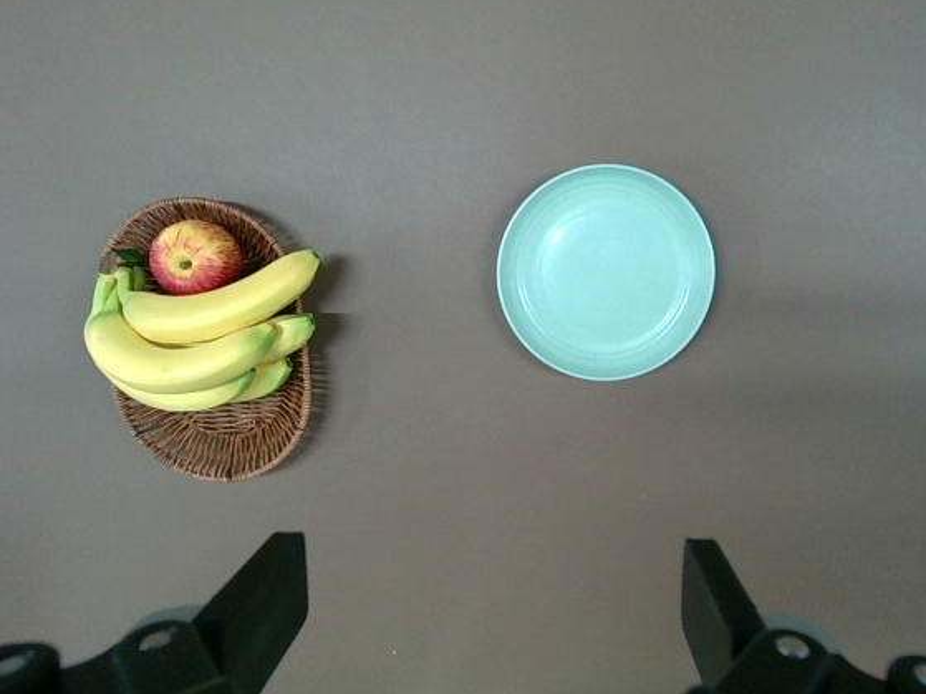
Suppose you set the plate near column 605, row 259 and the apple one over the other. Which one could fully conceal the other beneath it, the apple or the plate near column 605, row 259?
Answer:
The plate.
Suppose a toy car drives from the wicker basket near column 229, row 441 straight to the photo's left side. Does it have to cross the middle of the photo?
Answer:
No.
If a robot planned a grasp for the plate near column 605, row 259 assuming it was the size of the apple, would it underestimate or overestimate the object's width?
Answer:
Underestimate.
